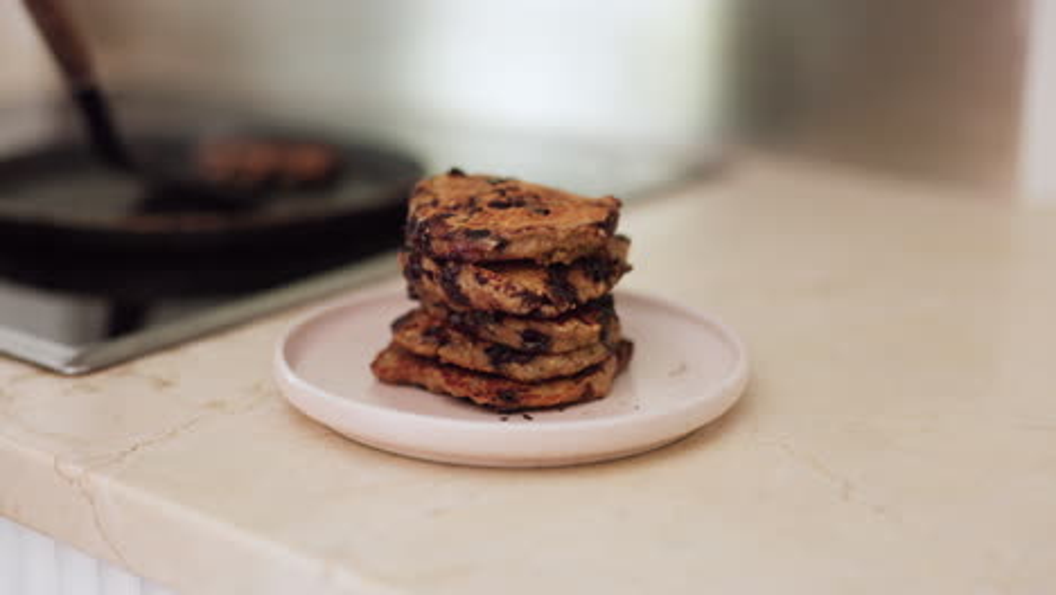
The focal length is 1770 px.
At its longest, the white ceramic plate measures roughly 8.0 in.
The longest visible dimension of the plate rim is 8.1 in.
In reality, the stack of pancakes is 4.5 in wide.
The direct distance between the white ceramic plate at column 474, row 436 and the blueberry pancake at column 499, row 386 works out to 1.9 in.
